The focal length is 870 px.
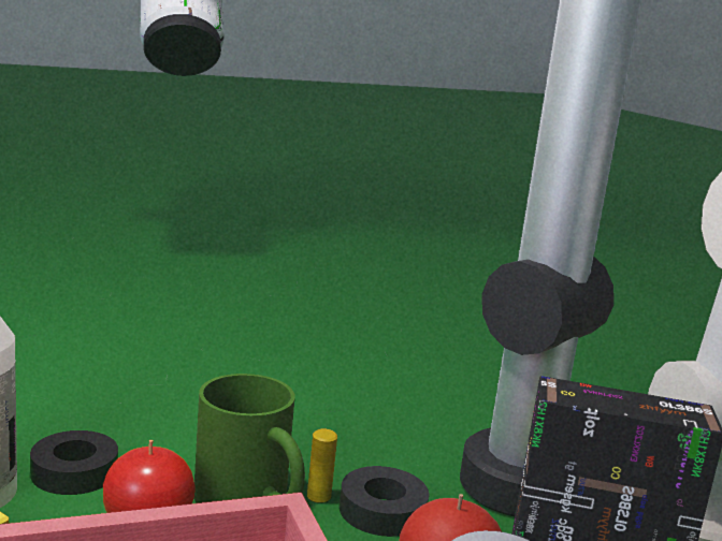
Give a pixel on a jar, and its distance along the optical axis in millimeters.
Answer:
(182, 34), 887 millimeters

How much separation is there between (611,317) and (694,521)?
0.715 metres

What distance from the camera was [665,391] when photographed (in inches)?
25.35

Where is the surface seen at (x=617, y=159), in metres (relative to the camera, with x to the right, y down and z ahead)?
(0.753, -0.327, 2.577)

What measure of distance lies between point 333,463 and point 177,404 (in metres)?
0.203

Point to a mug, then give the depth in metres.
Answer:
(246, 439), 0.615 metres

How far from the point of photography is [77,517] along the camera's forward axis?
49.2cm

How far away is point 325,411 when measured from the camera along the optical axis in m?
0.817

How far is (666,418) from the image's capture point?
47.1 centimetres

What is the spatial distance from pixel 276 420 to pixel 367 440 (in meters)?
0.170

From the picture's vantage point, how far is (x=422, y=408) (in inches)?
33.27

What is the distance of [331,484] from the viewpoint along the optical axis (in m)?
0.668

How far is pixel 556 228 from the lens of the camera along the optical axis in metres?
0.628

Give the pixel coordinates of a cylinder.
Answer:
(321, 465)

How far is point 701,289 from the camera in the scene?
134.5cm

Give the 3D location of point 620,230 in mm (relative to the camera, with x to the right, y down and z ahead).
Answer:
(497, -77, 1679)

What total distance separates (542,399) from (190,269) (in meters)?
0.778
